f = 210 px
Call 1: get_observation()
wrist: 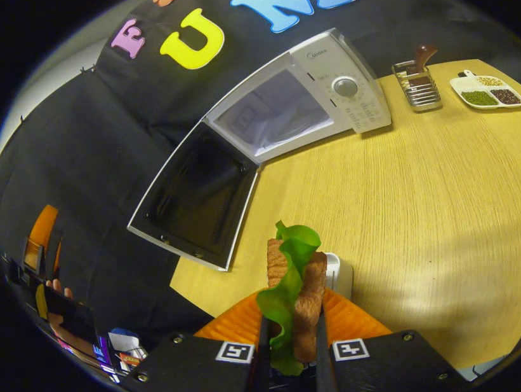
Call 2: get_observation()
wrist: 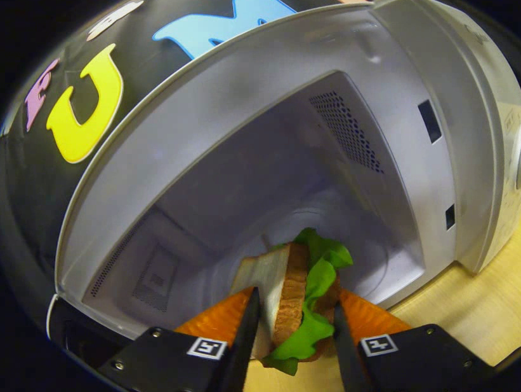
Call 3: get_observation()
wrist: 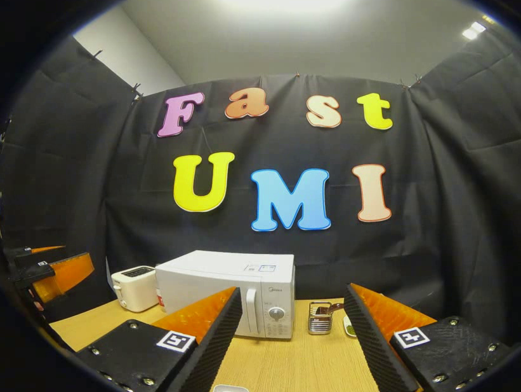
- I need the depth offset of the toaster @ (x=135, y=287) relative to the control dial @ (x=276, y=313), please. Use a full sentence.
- How much farther the toaster @ (x=135, y=287) is than the control dial @ (x=276, y=313) from the camera: 5.4 in.
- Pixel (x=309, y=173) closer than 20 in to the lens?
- no
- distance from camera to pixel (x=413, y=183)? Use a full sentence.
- Pixel (x=413, y=183) is at a depth of 30.6 in.
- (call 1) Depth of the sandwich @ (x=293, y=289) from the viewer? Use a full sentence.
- The estimated depth of the sandwich @ (x=293, y=289) from the camera is 4.2 in.
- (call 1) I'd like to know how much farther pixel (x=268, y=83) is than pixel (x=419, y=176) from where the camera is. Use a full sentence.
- Compared with pixel (x=419, y=176), pixel (x=268, y=83) is farther from the lens by 5.3 in.
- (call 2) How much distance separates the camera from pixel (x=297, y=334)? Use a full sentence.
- The scene depth at pixel (x=297, y=334) is 3.3 in.
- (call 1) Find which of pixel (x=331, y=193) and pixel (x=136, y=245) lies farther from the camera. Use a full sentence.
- Of the pair pixel (x=331, y=193) and pixel (x=136, y=245), the one farther out is pixel (x=136, y=245).
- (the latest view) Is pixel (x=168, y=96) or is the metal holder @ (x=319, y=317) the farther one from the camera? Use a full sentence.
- Measured from the camera, the farther of pixel (x=168, y=96) and the metal holder @ (x=319, y=317) is pixel (x=168, y=96).
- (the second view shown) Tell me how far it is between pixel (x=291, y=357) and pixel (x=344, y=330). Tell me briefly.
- Straight-line distance, pixel (x=291, y=357) to pixel (x=344, y=330): 1.4 in.
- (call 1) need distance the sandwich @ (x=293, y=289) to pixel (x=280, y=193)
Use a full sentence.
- Going straight from the sandwich @ (x=293, y=289) to pixel (x=280, y=193) covers 13.8 in.
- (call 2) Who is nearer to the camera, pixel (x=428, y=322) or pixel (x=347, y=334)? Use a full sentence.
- For pixel (x=428, y=322) versus pixel (x=347, y=334), closer to the camera is pixel (x=347, y=334).
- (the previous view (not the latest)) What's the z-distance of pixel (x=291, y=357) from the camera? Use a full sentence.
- Seen from the camera, pixel (x=291, y=357) lies at a depth of 3.0 in.
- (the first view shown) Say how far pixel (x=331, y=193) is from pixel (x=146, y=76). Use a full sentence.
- The Euclidean distance from pixel (x=331, y=193) to pixel (x=146, y=76) measures 42.0 in.
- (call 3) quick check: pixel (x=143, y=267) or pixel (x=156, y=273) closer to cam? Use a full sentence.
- In the depth comparison of pixel (x=143, y=267) and pixel (x=156, y=273), the closer one is pixel (x=156, y=273).
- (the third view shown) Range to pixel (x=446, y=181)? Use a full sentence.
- Measured from the camera, pixel (x=446, y=181) is 25.2 in away.
